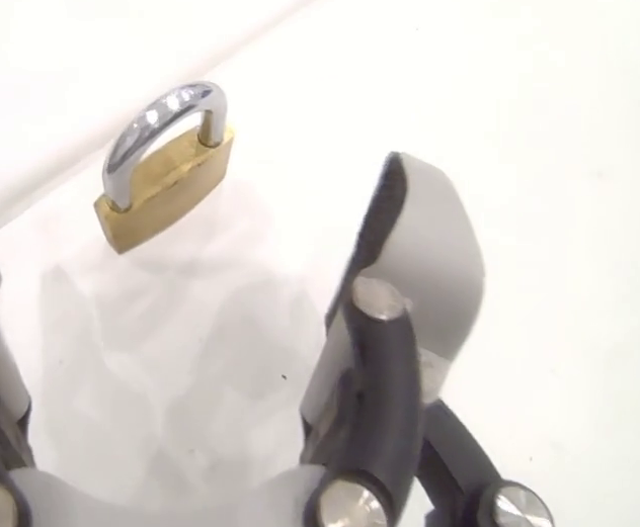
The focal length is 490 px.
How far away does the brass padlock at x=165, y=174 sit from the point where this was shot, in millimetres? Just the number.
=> 131
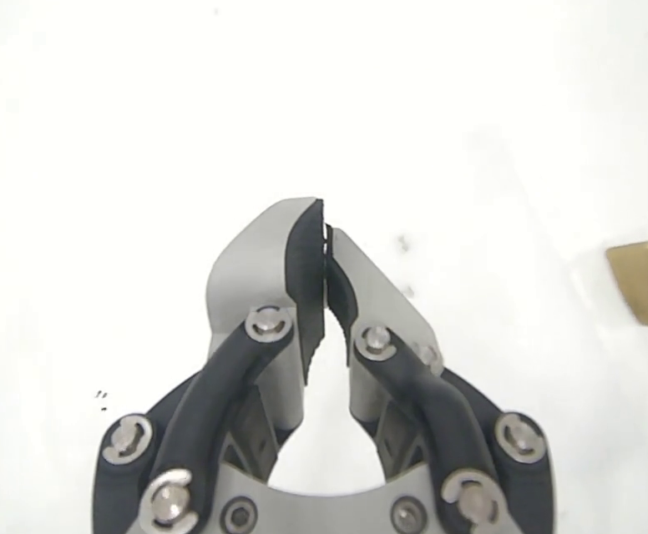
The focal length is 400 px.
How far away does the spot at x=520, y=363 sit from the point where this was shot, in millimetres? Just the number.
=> 214
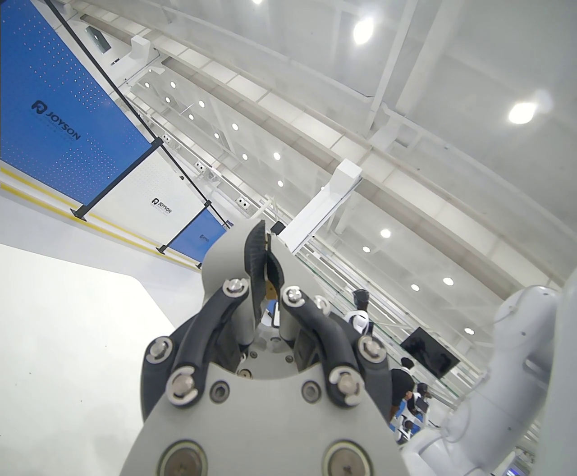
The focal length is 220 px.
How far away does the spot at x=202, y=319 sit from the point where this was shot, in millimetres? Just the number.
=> 88
